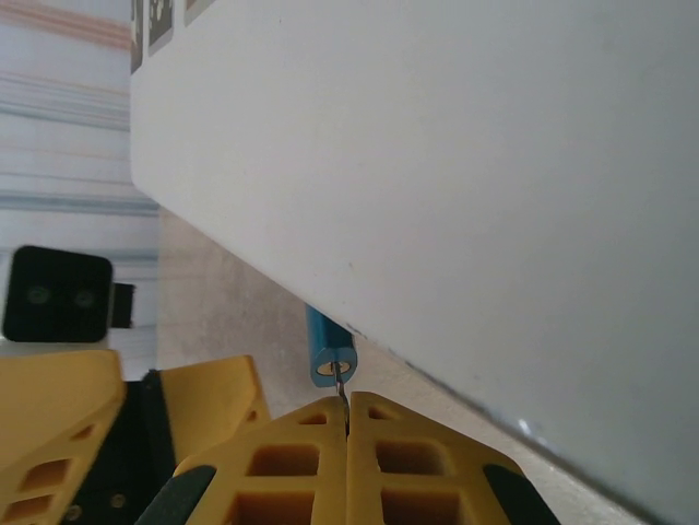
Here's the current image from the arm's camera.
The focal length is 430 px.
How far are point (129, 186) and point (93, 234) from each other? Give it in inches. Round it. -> 3 inches.
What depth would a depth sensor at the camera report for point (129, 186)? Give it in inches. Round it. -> 24 inches.
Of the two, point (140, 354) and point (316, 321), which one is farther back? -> Point (140, 354).
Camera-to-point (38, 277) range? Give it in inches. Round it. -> 7 inches.
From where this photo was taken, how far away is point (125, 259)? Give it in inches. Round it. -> 24 inches.
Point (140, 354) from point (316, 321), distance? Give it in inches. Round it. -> 25 inches.
